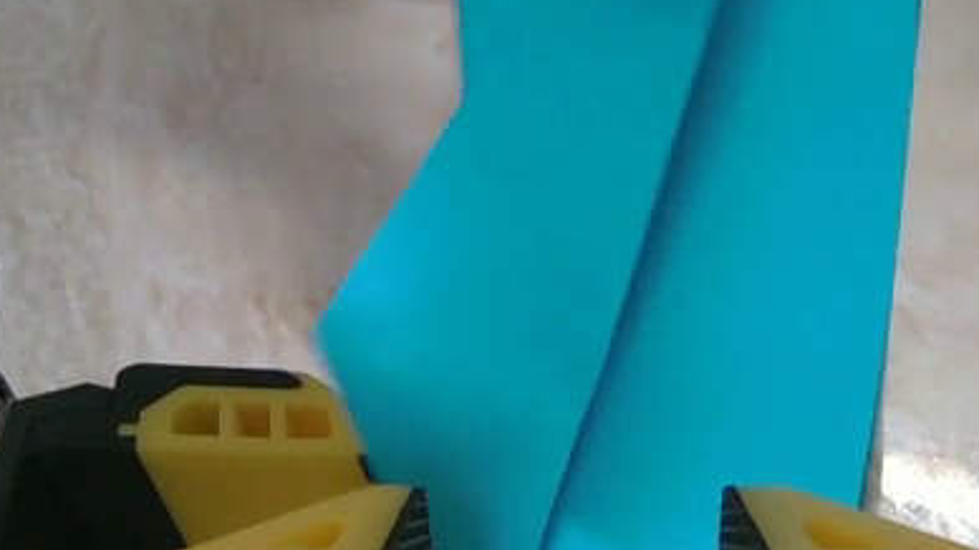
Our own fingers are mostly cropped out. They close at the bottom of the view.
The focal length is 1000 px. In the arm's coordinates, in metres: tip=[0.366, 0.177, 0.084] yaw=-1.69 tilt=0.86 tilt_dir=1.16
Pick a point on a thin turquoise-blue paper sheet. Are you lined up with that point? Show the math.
Thin turquoise-blue paper sheet: pixel (725, 324)
Spot straight below the gripper: (956, 328)
Offset right in the image ≈ -0.040 m
Offset up in the image ≈ -0.011 m
Image right, in the arm's axes = (cos(yaw), sin(yaw)) = (cos(-1.69), sin(-1.69)) = (-0.119, -0.993)
Image up, in the arm's axes = (-sin(yaw), cos(yaw)) = (0.993, -0.119)
Move = offset right × image right + offset up × image up = -0.040 × (-0.119, -0.993) + (-0.011) × (0.993, -0.119) = (-0.006, 0.041) m
New position = tip + move = (0.366, 0.177) + (-0.006, 0.041) = (0.360, 0.218) m
Length of the move = √((-0.006)² + 0.041²) = 0.041 m
Lined up (within 0.02 m)? 0.041 ≥ 0.02, so no
